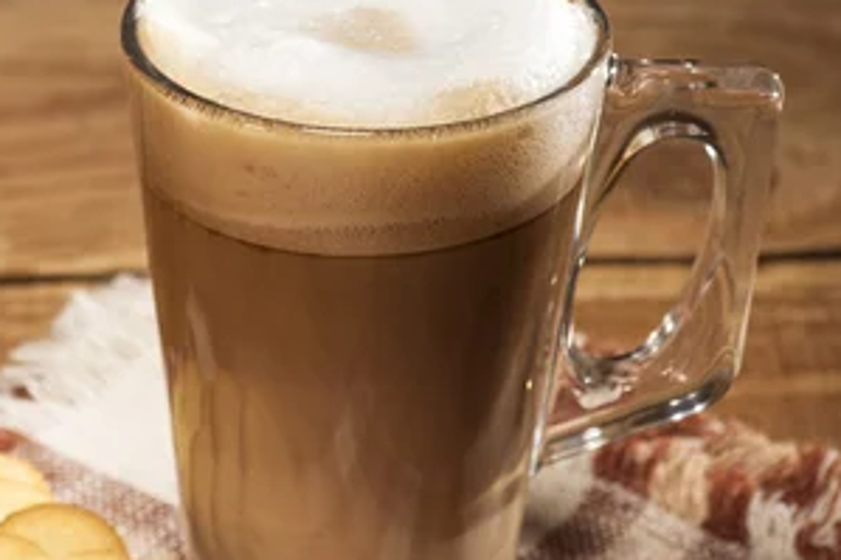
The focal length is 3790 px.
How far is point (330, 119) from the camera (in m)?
0.619
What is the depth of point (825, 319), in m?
0.793
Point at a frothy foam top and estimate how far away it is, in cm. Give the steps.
Position in the image: (364, 29)
Endpoints: (139, 23), (594, 35)
Apparent size = sqrt((594 - 139)**2 + (35 - 23)**2) = 455 px
Real size ~ 7.7 cm
Distance from the camera = focal length * real size / apparent size = 3790 * 7.7 / 455 = 64.1 cm
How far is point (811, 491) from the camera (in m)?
0.720
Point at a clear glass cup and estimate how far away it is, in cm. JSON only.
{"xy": [412, 341], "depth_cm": 64.1}
